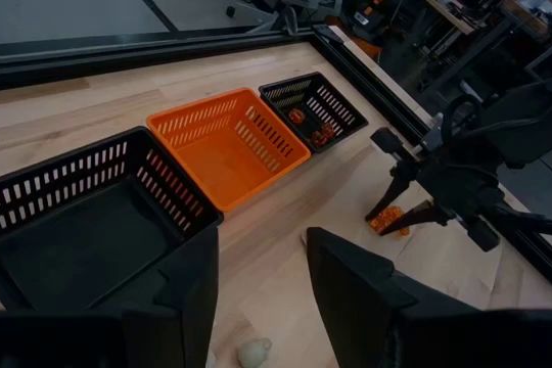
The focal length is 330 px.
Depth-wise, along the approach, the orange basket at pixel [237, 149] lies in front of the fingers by 0.31 meters.
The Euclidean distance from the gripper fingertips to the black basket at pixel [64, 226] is 0.22 meters.
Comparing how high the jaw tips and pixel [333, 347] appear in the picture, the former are higher.
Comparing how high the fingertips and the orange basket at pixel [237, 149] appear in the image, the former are lower.
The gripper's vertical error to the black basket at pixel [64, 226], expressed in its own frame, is 0.07 meters down.
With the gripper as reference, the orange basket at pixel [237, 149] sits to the left.
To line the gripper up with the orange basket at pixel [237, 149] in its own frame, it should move 0.01 meters to the left and 0.04 meters down.
